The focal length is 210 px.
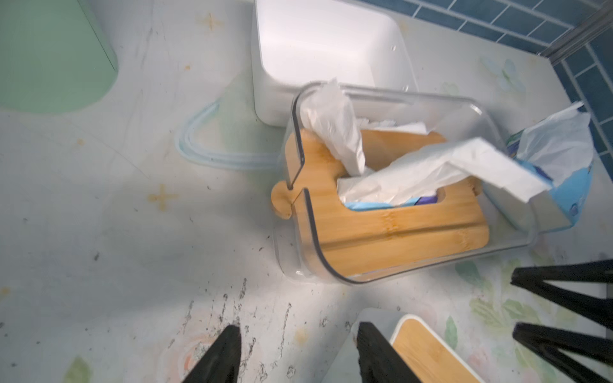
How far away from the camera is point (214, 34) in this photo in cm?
26.6

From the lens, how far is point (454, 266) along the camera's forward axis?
26.8 cm

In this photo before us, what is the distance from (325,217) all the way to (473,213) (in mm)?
144

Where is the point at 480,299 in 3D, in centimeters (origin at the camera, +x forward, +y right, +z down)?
(26.6, 22.5, 11.0)

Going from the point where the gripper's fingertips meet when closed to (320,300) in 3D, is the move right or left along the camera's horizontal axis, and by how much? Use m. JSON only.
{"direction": "right", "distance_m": 0.020}

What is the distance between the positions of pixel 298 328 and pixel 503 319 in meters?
0.270

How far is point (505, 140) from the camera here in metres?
0.389

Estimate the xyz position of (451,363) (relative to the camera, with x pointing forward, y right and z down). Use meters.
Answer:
(0.170, 0.121, 0.117)

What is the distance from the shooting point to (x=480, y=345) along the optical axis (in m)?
0.248

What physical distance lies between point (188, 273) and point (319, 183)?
5.28 inches

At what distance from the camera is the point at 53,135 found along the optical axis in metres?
0.187

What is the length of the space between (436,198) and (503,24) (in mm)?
590

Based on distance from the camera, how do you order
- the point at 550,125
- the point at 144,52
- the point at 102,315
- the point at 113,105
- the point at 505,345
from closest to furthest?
1. the point at 102,315
2. the point at 113,105
3. the point at 144,52
4. the point at 505,345
5. the point at 550,125

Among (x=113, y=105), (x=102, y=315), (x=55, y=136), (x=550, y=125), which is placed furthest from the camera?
(x=550, y=125)

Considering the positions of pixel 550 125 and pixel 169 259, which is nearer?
pixel 169 259

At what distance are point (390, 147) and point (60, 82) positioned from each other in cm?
27.7

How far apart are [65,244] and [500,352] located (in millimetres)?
452

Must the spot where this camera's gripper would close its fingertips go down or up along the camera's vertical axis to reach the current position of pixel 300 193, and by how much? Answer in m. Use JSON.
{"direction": "up", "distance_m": 0.057}

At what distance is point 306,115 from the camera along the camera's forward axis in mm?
149

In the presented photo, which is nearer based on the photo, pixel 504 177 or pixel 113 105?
pixel 504 177

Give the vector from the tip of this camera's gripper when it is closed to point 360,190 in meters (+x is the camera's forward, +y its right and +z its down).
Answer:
(0.053, 0.042, -0.059)

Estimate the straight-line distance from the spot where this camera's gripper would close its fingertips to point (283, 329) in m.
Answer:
0.113

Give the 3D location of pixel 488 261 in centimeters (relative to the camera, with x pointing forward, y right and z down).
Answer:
(28.7, 25.3, 7.1)

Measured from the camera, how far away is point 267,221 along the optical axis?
0.217 m

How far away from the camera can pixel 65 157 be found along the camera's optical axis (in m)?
0.185

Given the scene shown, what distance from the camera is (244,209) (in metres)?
0.214

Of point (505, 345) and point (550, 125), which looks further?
point (550, 125)
